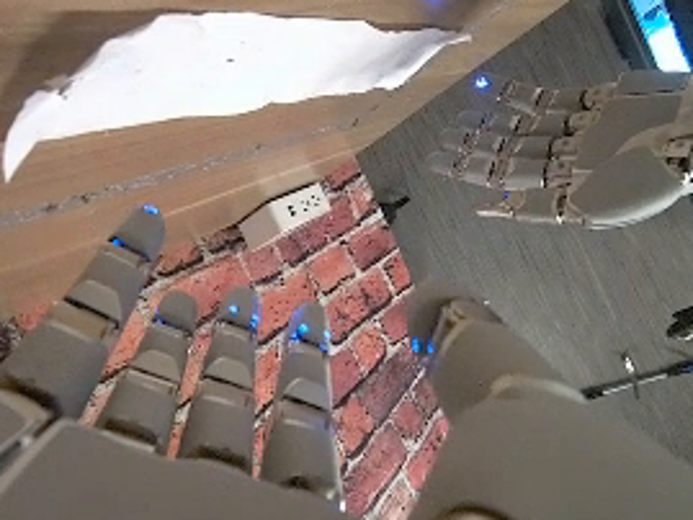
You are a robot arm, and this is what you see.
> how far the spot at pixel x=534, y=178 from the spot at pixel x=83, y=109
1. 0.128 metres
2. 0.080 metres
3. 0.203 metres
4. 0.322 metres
4
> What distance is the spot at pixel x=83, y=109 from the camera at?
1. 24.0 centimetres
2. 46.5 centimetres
1
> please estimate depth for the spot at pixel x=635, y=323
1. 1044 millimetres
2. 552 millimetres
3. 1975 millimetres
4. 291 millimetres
3
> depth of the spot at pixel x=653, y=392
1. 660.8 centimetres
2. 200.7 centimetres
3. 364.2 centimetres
2
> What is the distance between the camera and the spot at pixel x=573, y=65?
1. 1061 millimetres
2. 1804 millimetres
2
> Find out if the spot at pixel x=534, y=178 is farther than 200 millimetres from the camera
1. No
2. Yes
2
